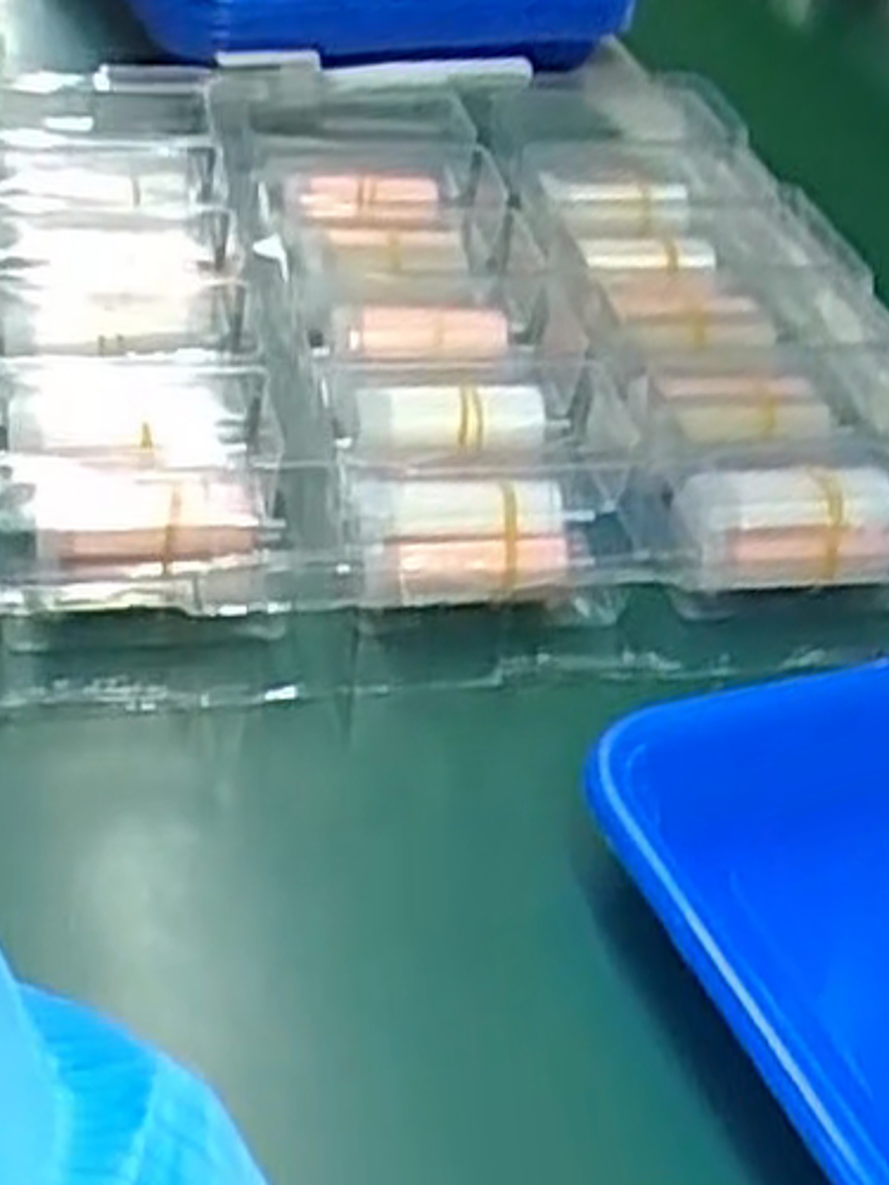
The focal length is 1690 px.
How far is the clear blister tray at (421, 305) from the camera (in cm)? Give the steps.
Edges: (357, 76), (456, 605)
Real span ~ 18.3 cm
Span in pixels = sqrt((456 - 357)**2 + (605 - 76)**2) = 538 px
Distance = focal length * real span / span in pixels = 1690 * 18.3 / 538 = 57.5 cm
